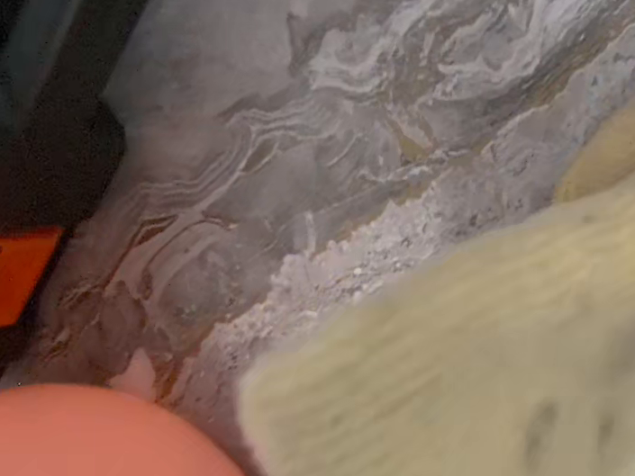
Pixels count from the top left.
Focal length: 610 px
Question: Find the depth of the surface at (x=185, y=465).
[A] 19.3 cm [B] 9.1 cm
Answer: A

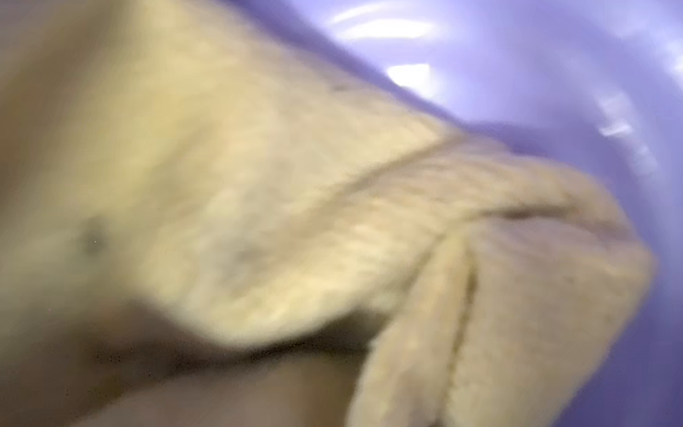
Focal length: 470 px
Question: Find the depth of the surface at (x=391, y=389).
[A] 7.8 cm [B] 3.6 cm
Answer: A

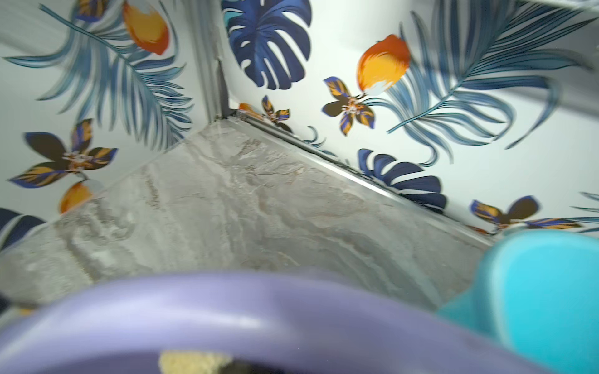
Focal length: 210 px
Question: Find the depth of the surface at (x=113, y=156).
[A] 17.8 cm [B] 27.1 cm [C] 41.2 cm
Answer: C

